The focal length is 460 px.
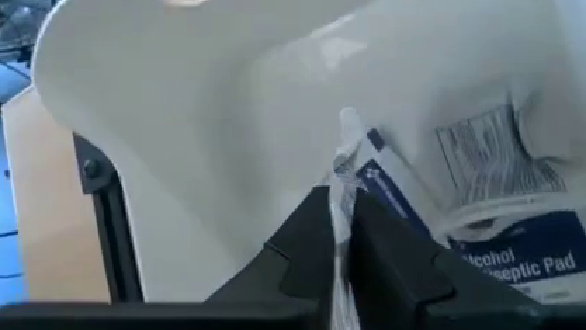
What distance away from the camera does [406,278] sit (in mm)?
66

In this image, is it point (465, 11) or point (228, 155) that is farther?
point (228, 155)

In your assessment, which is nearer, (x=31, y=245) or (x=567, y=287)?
(x=567, y=287)

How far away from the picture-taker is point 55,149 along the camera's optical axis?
0.26 metres

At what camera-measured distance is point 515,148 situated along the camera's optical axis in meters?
0.13

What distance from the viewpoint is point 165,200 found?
0.533 ft

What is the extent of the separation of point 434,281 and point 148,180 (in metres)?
0.12

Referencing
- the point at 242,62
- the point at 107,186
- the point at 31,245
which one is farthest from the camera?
the point at 31,245

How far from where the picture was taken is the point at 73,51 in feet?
0.44

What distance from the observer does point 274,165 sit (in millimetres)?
179

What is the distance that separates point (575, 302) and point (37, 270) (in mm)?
279

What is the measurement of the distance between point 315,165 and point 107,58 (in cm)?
8.0

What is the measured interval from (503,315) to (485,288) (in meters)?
0.02

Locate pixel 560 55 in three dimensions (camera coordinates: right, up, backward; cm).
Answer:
(7.6, 3.1, -12.5)

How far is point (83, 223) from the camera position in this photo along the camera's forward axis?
0.823ft

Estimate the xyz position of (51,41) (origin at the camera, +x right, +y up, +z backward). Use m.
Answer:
(-0.069, 0.036, -0.129)

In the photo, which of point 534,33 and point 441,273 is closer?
point 441,273

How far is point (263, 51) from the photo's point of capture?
174 mm

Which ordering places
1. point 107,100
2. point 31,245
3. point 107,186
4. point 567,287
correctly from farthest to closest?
point 31,245 → point 107,186 → point 107,100 → point 567,287

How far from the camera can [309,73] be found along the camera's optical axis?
169mm

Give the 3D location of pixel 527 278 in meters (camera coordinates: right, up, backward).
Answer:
(0.068, -0.033, -0.132)

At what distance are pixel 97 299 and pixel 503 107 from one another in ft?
0.72

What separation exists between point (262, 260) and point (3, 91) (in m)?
2.18
